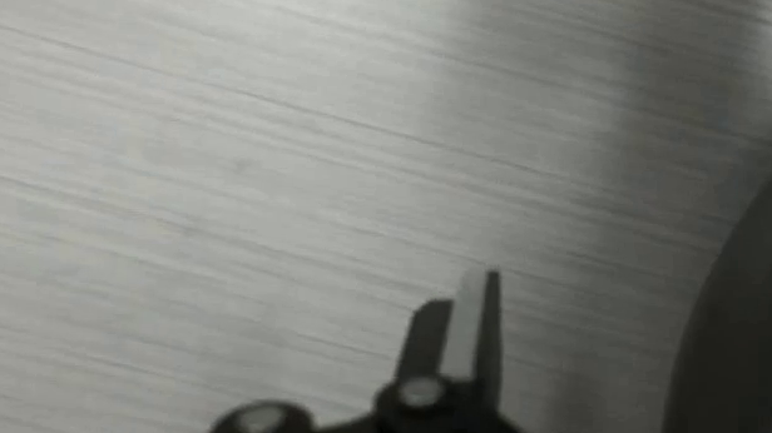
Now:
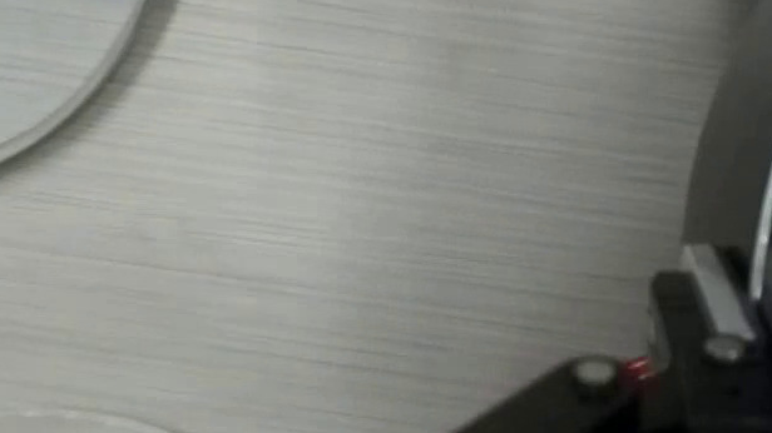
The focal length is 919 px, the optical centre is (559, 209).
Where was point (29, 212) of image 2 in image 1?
out of view
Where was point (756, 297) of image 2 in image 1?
on the gripper
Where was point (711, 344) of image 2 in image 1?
on the gripper
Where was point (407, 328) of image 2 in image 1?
out of view
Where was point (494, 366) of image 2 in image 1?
out of view
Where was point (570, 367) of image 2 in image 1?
on the gripper
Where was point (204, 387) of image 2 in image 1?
out of view
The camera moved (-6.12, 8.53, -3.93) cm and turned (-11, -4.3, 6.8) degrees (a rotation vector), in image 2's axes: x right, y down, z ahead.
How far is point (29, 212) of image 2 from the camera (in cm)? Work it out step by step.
Match in image 1: out of view, so can't triangulate
Depth by eye: about 33.4 cm
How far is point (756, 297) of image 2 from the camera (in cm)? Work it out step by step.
Match in image 1: it moves with the camera, so can't triangulate
Depth by eye: about 14.8 cm
